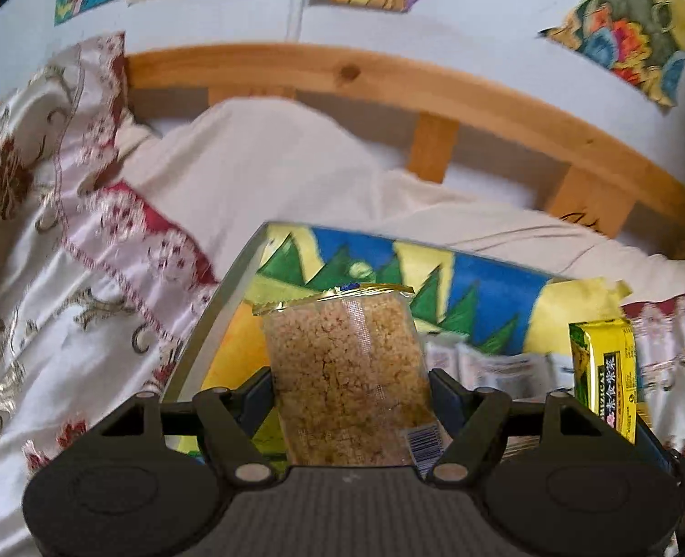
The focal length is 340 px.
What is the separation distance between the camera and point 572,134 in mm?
291

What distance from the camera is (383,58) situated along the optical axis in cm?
30.1

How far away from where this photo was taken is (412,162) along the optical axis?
36.8 cm

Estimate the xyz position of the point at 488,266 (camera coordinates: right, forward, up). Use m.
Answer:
(0.134, 0.288, 0.012)

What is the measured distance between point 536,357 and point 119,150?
0.459 metres

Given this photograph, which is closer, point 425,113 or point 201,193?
point 201,193

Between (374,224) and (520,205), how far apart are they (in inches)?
8.60

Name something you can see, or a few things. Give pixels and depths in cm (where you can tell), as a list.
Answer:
- wooden headboard (395,82): 31.4 cm
- tray (205,323): 23.0 cm
- patterned bedspread (77,269): 21.3 cm
- clear rice-crisp packet (345,369)

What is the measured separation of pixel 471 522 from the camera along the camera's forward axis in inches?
1.69

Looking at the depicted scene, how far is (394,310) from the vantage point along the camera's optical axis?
14.9cm

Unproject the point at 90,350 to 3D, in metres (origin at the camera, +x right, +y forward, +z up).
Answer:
(-0.185, 0.191, -0.050)

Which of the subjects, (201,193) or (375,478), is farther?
(201,193)

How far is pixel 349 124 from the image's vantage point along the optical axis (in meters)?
0.361

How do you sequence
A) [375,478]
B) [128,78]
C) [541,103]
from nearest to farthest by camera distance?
[375,478] < [541,103] < [128,78]

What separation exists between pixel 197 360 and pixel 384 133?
0.306 metres

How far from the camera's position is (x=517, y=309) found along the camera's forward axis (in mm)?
276

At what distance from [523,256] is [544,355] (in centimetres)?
10.0

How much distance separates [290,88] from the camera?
340mm
